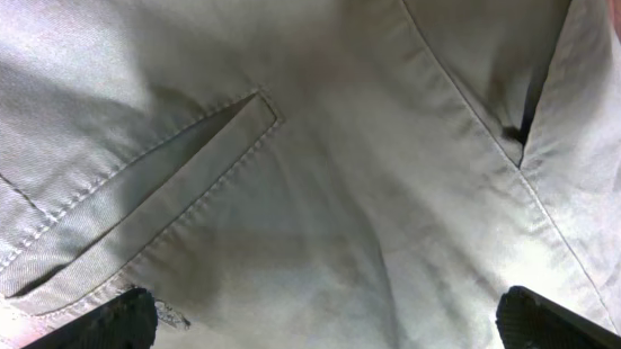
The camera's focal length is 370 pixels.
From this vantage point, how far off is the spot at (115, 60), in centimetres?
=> 12.5 centimetres
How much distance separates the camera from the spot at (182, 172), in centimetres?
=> 14.5 centimetres
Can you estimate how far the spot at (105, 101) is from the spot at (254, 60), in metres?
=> 0.053 metres
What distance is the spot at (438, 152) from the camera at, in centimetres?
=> 15.9 centimetres
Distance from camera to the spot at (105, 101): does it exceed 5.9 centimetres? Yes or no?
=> yes
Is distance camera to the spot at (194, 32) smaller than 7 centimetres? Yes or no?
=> no
